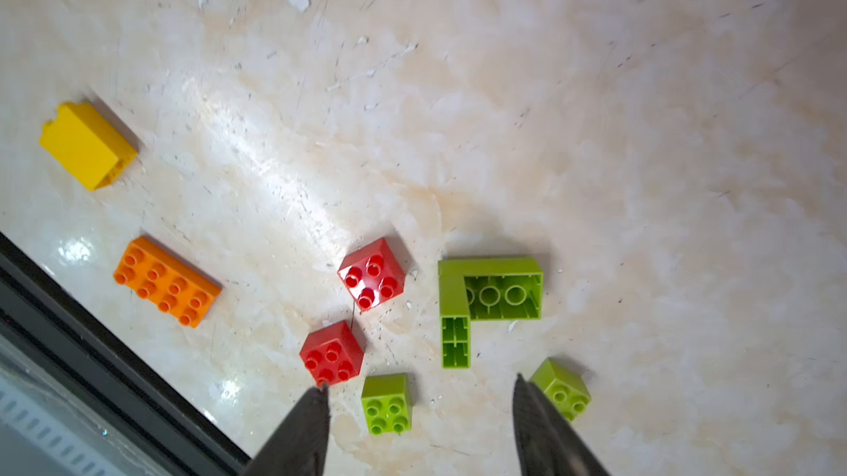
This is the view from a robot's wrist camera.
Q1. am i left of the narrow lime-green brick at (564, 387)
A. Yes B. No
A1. A

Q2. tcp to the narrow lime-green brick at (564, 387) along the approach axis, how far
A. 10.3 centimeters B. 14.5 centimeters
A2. A

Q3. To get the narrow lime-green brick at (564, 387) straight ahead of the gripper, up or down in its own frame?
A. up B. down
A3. B

